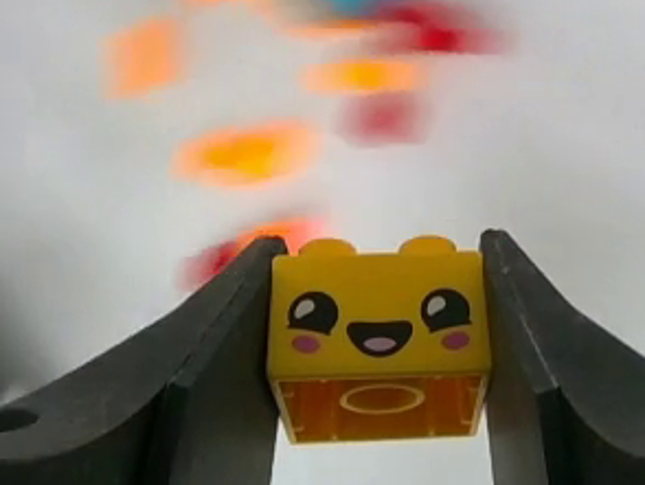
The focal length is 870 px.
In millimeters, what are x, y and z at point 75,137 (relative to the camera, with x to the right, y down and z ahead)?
(-121, -53, 440)

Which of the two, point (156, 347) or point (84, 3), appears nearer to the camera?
point (156, 347)

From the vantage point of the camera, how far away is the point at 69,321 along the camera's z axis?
466mm

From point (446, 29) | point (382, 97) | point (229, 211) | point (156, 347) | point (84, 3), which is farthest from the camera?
point (84, 3)

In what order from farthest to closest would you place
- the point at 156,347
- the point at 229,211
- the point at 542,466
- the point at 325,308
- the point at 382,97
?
the point at 229,211
the point at 382,97
the point at 325,308
the point at 156,347
the point at 542,466

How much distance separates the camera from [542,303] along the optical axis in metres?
0.11

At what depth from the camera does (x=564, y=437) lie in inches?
2.77

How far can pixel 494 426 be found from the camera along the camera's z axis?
120mm

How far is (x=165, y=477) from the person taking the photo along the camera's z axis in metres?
0.08

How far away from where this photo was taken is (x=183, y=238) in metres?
0.41

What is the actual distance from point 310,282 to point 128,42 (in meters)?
0.31

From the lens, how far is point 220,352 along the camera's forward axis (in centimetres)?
9.8

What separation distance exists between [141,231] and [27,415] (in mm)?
348

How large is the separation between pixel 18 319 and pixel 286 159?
0.21 m

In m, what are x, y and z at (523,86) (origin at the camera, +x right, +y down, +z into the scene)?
(0.071, -0.055, 0.297)

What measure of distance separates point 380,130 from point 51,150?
0.20 meters

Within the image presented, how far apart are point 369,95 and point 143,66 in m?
0.12

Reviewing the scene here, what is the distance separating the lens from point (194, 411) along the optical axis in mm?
86

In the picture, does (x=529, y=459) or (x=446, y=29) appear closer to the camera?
(x=529, y=459)

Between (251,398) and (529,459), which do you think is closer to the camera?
(529,459)

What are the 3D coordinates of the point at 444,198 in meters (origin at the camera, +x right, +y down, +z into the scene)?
(0.046, -0.017, 0.324)

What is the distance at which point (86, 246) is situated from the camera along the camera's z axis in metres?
0.45

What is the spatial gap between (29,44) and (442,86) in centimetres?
23.7
